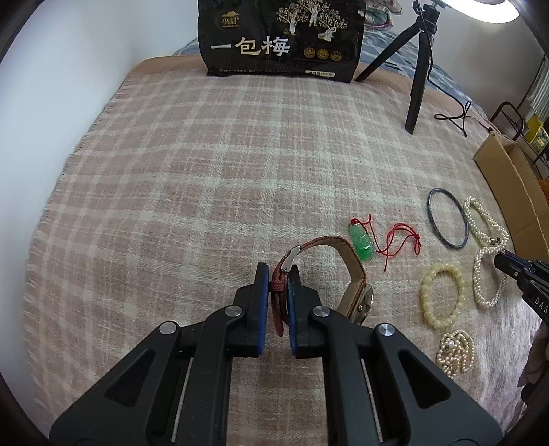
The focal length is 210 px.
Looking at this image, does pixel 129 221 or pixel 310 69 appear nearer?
pixel 129 221

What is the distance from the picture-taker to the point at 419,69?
7.11 inches

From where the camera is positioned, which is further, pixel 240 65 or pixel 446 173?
pixel 240 65

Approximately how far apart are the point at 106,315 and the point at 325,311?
0.163 meters

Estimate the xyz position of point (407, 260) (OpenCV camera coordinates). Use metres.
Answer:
(0.109, 0.036, 0.149)

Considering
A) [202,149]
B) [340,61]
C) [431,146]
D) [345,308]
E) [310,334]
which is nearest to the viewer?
[310,334]

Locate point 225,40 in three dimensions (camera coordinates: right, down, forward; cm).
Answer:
(-7.0, -24.7, 21.4)

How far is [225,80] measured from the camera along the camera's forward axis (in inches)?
10.03

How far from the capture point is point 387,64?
0.393m

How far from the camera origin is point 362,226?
0.159 m

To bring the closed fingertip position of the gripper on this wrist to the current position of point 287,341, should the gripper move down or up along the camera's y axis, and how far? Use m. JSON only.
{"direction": "down", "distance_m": 0.046}

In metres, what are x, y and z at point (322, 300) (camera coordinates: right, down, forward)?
(0.032, 0.057, 0.134)

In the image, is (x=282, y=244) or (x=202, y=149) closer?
(x=282, y=244)

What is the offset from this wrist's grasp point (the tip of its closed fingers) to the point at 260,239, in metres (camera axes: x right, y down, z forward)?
(-0.011, -0.019, 0.021)

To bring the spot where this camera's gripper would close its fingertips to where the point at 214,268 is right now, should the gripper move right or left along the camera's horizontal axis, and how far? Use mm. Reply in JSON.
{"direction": "left", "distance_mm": 42}

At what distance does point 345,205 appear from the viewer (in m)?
0.168

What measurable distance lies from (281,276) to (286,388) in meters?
0.081

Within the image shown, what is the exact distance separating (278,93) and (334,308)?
250mm

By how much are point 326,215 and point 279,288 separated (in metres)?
0.081

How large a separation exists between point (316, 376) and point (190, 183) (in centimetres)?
17.8

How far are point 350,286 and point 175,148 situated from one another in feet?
0.644

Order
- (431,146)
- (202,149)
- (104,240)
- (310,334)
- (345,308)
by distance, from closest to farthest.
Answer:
(310,334) → (345,308) → (104,240) → (202,149) → (431,146)

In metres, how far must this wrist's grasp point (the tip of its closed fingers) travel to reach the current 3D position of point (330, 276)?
0.041

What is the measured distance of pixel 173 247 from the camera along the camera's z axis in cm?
14.3

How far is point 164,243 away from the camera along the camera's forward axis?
14.4cm

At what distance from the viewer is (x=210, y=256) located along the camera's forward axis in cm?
14.3

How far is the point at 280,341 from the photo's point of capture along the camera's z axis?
0.120 meters
